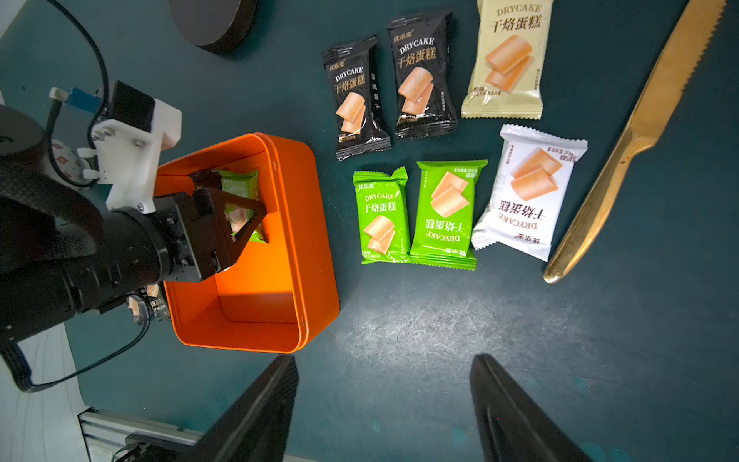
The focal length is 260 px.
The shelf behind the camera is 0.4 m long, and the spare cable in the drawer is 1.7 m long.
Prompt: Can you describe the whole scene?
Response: Seen from above, a dark table holds small snack packets in black, green, white and cream wrappers, with a gold-coloured serrated knife on the right. On the left, a black robot arm reaches into an orange bin that has a green packet in it. Two dark gripper fingers show at the bottom edge, and a round black object sits at the top.

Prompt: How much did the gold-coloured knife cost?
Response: The photo can't tell me what the knife cost.

Prompt: Say the depth of the point at [510, 51]. I need it in centimeters. Leave out the unit.
Response: 18.0

Prompt: What's the distance from my viewpoint to the green cookie packet at [239, 186], in centimeters? Leave out the unit.
Response: 28.6

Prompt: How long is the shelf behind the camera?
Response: The shelf behind the camera is 0.4 m long.

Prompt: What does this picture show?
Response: It shows a robot arm reaching into an orange bin on a dark table, with small wrapped snack packets and a gold-coloured knife lying nearby.

Prompt: What's the depth of the point at [641, 327] in this frame, in centimeters? Leave out the unit.
Response: 18.0

